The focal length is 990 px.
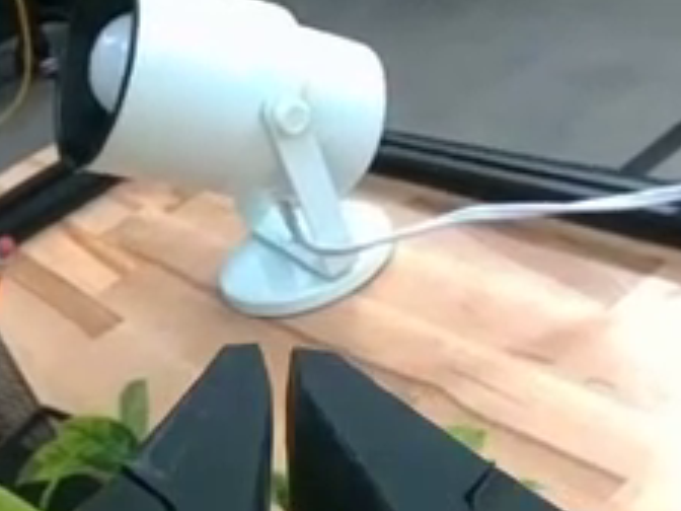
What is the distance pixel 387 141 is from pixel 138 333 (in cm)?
20.0

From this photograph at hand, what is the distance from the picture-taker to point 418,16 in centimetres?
351.2

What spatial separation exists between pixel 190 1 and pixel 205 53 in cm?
2.7

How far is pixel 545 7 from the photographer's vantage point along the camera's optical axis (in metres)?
3.18

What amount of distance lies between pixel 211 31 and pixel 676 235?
23.4cm

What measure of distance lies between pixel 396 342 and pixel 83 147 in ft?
0.60

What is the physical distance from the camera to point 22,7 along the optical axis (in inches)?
147.78

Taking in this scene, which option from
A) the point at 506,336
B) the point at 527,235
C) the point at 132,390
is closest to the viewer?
the point at 132,390

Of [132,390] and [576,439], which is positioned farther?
[576,439]

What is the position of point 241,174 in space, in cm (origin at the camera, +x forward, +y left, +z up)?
(50.5, 5.2, 4.1)

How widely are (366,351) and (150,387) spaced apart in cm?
12.0

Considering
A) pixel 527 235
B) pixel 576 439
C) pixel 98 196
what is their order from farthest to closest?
pixel 98 196 → pixel 527 235 → pixel 576 439

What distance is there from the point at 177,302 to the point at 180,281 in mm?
25

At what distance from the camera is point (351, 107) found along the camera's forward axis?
1.677ft

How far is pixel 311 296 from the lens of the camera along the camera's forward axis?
53.2 centimetres

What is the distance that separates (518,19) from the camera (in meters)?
3.16

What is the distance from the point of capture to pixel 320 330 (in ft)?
1.69

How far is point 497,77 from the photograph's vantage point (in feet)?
9.35

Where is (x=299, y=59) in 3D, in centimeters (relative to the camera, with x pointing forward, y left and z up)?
(49.2, 2.2, 9.8)

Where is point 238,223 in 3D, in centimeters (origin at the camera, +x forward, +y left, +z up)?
(65.7, 6.9, 2.2)

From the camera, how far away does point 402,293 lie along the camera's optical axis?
1.713 ft

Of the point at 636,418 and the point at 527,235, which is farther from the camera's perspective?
the point at 527,235

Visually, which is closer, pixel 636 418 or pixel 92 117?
pixel 636 418
